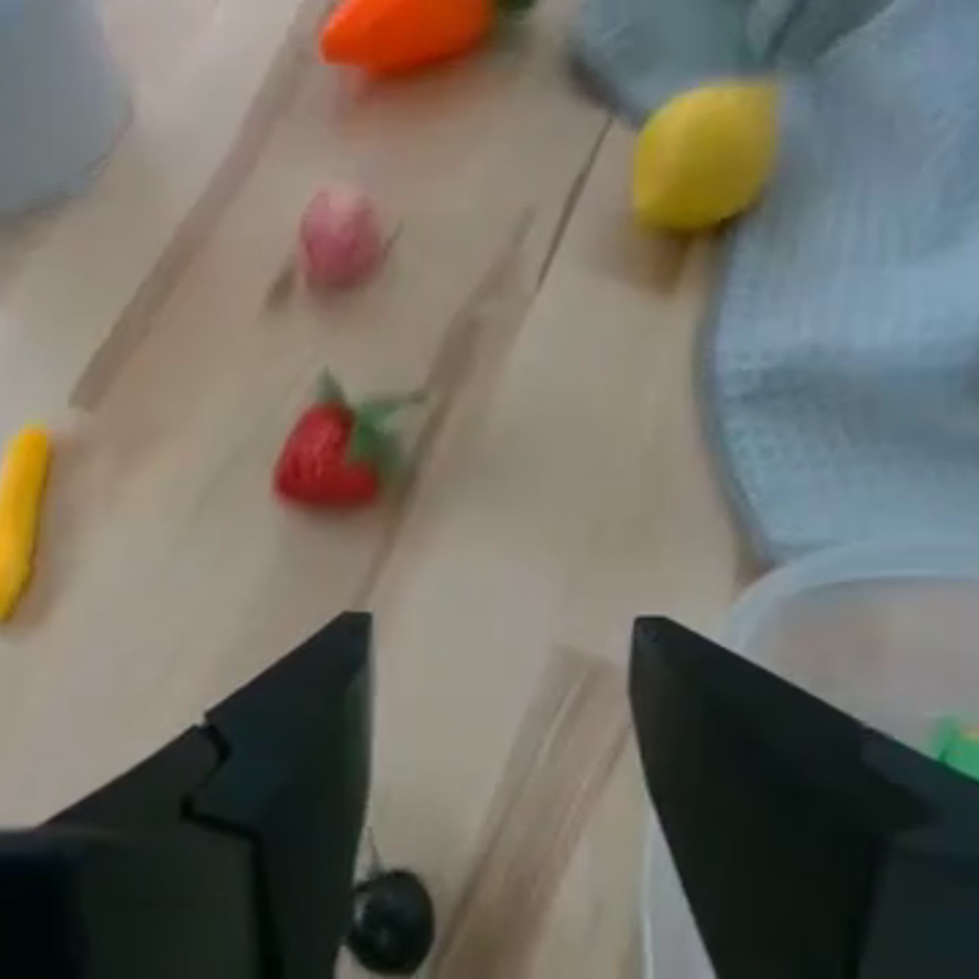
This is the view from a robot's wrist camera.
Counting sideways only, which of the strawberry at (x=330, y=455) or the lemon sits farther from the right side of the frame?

the strawberry

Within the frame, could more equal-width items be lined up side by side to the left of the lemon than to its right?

yes

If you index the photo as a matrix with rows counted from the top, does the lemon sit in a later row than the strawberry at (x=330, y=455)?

no

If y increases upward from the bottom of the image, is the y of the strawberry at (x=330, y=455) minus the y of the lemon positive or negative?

negative

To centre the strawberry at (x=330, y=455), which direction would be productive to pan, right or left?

left

